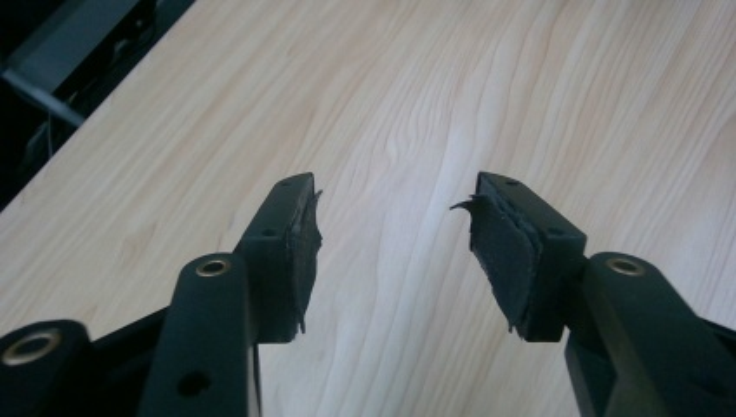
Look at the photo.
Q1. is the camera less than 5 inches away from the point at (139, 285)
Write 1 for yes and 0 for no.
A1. 0

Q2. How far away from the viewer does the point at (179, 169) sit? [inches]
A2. 11.7 inches

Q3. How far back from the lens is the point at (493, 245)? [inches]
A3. 3.9 inches

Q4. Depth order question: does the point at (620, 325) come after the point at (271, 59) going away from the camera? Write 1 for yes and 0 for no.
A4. 0

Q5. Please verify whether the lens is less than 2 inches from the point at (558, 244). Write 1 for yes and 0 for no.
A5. 0

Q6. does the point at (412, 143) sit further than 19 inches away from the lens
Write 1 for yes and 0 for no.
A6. 0

